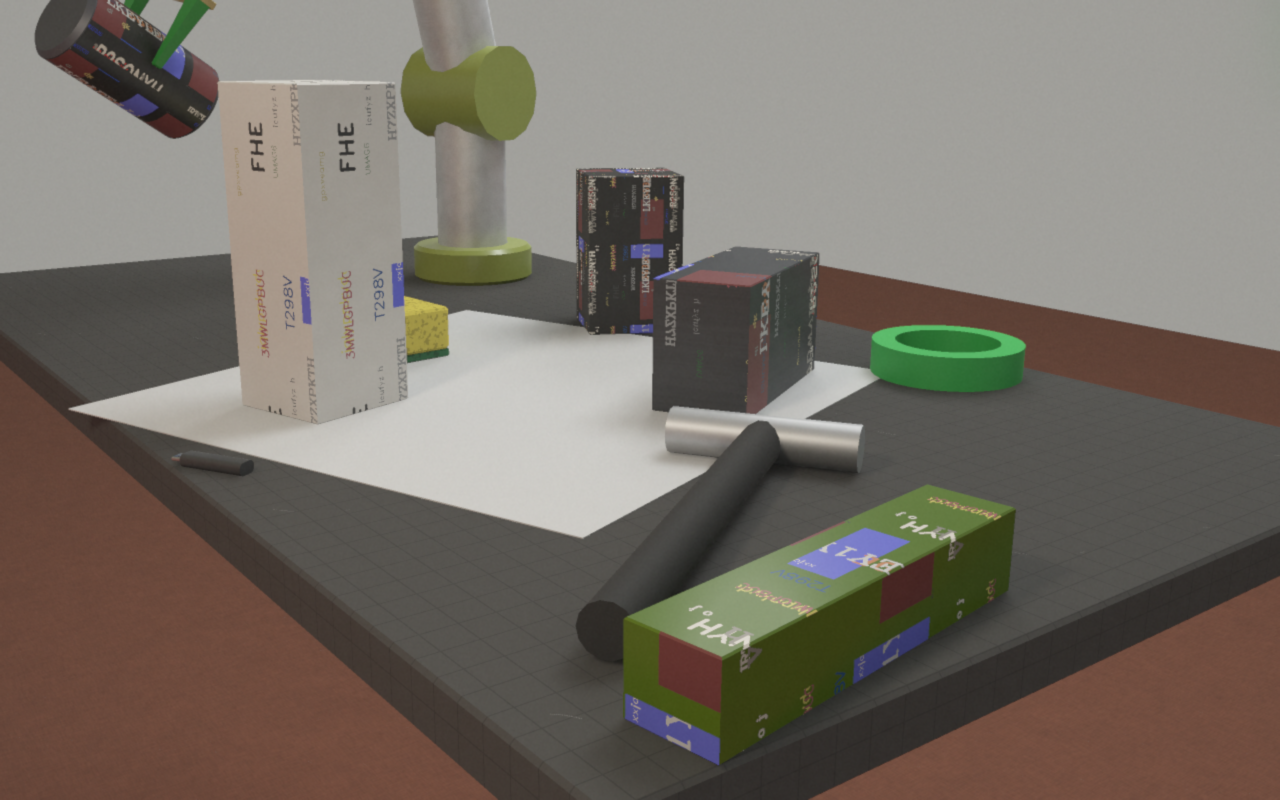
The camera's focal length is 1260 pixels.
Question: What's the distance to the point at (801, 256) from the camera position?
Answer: It's roughly 885mm from the lens.

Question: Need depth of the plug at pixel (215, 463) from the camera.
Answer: About 689mm from the camera.

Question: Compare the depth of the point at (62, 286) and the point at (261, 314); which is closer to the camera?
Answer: The point at (261, 314) is closer.

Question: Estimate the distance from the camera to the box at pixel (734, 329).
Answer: About 781mm.

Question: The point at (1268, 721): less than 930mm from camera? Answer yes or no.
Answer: No

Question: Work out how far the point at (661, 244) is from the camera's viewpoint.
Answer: 1027mm.

